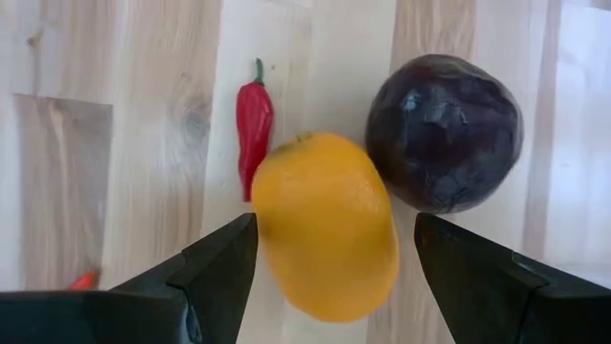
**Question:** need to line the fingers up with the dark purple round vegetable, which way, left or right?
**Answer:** Right

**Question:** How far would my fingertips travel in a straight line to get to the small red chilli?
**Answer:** 6.4 cm

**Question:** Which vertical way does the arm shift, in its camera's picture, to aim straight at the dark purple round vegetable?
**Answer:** Up

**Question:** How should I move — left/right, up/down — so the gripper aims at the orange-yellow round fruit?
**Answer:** Left: 0.4 cm, up: 0.2 cm

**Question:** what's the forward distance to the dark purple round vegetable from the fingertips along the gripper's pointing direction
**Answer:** 1.4 cm

